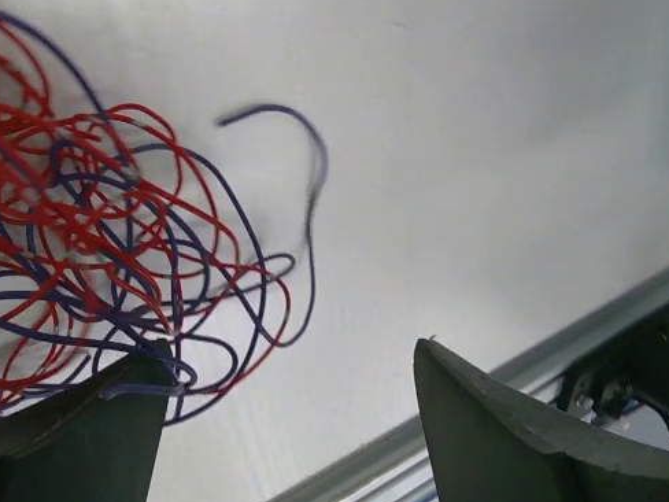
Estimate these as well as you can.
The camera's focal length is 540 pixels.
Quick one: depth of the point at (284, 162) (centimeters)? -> 18.9 cm.
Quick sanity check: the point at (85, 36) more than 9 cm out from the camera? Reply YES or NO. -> YES.
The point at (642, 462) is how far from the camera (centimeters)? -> 6.5 cm.
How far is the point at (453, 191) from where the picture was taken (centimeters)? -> 24.5 cm.
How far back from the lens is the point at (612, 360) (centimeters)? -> 43.5 cm.
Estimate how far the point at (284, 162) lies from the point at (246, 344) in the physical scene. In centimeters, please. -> 7.7 cm.
